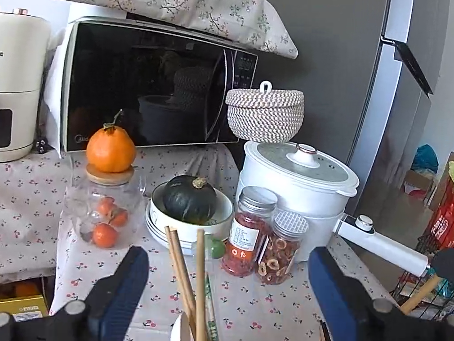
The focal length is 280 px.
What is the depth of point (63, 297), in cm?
30.9
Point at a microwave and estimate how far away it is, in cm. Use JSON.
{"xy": [161, 80], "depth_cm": 52.3}
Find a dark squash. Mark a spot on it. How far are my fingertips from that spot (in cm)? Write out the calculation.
Where the fingertips would meet: pixel (226, 252), depth ~ 13.1 cm
Dark squash: pixel (188, 196), depth ~ 46.1 cm
Forward = object depth - fingertip depth = 46.1 - 13.1 = 33.0 cm
Right of the fingertips ~ -6.5 cm
Down from the fingertips ~ -0.7 cm
Distance = sqrt(forward**2 + right**2 + down**2) = sqrt(33.0**2 + (-6.5)**2 + (-0.7)**2) = 33.6 cm
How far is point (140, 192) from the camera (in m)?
0.48
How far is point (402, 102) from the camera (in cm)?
64.4
